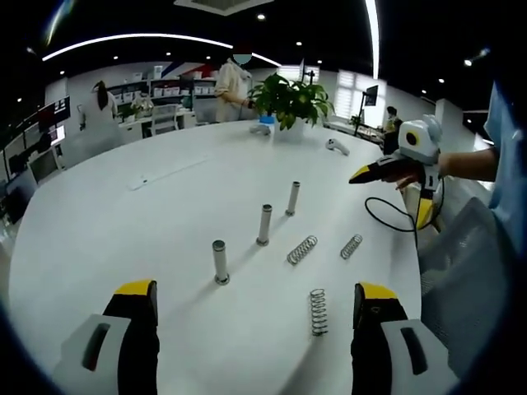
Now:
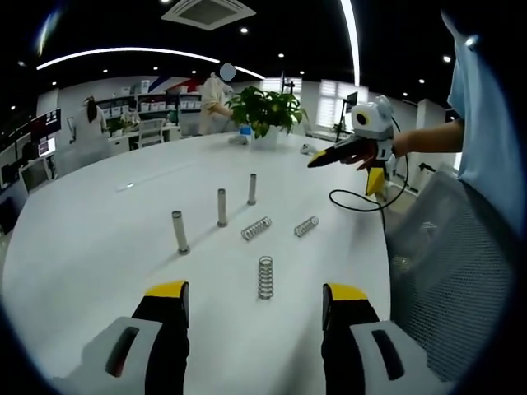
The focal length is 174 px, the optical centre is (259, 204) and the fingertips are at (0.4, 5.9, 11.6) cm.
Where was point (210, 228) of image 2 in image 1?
[249, 247]
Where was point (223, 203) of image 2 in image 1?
[267, 221]
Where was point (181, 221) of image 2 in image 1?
[224, 254]
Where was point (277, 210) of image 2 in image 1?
[318, 222]
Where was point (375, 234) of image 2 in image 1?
[410, 253]
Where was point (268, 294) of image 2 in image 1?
[321, 329]
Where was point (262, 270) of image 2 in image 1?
[313, 302]
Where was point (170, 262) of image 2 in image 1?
[206, 293]
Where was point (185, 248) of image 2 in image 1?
[224, 277]
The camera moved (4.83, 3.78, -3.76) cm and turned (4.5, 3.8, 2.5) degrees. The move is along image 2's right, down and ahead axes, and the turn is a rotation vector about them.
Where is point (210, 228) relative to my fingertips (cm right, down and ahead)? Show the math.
Match in image 1: (249, 247)
Lens distortion: small
With the camera's turn undone = (249, 247) rotated by (-4.5, -3.8, -2.5) degrees = (239, 263)
Disparity in y = 263 - 228 = 35 px
Pixels from centre = 263 - 204 = 59 px
Depth = (focal length * move down - pixels from centre * move ahead) / disparity = (174 * 3.78 - 59 * (-3.76)) / 35 = (657.72 - (-221.84)) / 35 = 879.56 / 35 = 25.1 cm
Right of the camera: about -7.3 cm
Down from the camera: about 3.6 cm
From the fingertips = (right, down, depth) - fingertips = (-7.3, 3.6, 25.1) - (0.4, 5.9, 11.6) = (-7.7, -2.3, 13.5) cm
Is that point where the fingertips would close? no
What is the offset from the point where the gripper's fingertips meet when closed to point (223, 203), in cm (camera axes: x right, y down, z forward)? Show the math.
Match in image 1: (267, 221)
Lens distortion: small
With the camera's turn undone = (267, 221) rotated by (-4.5, -3.8, -2.5) degrees = (257, 235)
Disparity in x = 257 - 223 = 34 px
Pixels from centre = 257 - 259 = -2 px
Depth = (focal length * move right - pixels from centre * move ahead) / disparity = (174 * 4.83 - (-2) * (-3.76)) / 34 = (840.42 - 7.52) / 34 = 832.9 / 34 = 24.5 cm
Right of the camera = (x - centre x) * depth / focal length = (223 - 259) * 24.5 / 174 = -5.1 cm
Down from the camera = (y - centre y) * depth / focal length = (203 - 204) * 24.5 / 174 = -0.1 cm
From the fingertips = (right, down, depth) - fingertips = (-5.1, -0.1, 24.5) - (0.4, 5.9, 11.6) = (-5.5, -6.0, 12.9) cm
Is that point where the fingertips would close? no
